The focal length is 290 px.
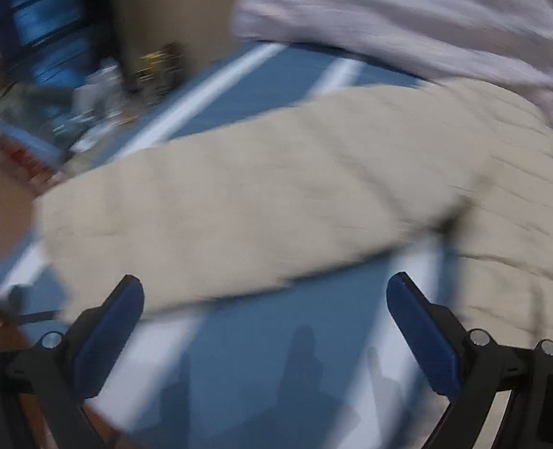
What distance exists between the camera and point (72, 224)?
0.596 feet

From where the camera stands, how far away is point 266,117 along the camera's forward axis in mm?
266

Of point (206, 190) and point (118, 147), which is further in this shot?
point (118, 147)

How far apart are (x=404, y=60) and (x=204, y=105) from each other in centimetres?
30.9

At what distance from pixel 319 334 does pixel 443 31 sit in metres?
0.455

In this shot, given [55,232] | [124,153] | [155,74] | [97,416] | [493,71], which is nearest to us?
[97,416]

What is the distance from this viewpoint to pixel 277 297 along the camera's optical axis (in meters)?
0.182

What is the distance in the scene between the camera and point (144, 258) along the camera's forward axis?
175 millimetres

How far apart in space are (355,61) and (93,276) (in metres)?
0.442

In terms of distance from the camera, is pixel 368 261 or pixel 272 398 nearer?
pixel 272 398

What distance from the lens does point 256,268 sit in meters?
0.182

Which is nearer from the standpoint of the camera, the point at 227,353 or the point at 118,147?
the point at 227,353

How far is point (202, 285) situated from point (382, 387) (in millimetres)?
126

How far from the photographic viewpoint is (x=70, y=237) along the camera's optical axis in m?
0.176

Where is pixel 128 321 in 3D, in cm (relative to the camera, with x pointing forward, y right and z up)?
(9.1, -5.2, -3.6)

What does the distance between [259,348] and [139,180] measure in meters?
0.154

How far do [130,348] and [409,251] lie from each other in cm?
20.4

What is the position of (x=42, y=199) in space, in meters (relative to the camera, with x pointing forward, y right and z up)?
(0.193, -0.202, 0.016)

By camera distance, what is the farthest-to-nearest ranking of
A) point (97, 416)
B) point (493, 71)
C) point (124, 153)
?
1. point (493, 71)
2. point (124, 153)
3. point (97, 416)

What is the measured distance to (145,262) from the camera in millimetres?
174

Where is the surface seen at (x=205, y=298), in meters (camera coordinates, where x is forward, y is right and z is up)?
(0.169, -0.042, -0.045)

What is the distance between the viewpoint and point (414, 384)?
0.482 ft

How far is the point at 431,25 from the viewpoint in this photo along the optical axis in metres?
0.325
